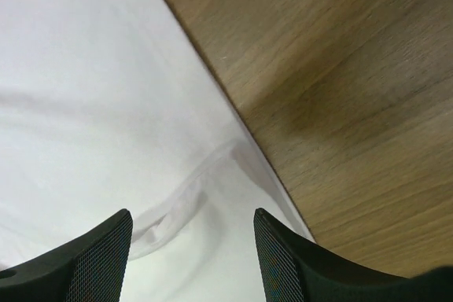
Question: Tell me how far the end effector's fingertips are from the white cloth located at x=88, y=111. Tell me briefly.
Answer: Around 5.0 in, I'd say.

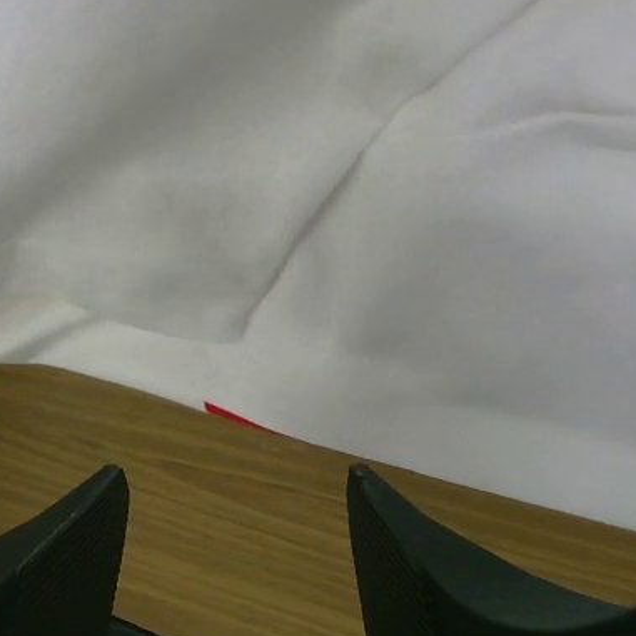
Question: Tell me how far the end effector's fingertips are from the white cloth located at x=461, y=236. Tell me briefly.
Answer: Around 3.2 in, I'd say.

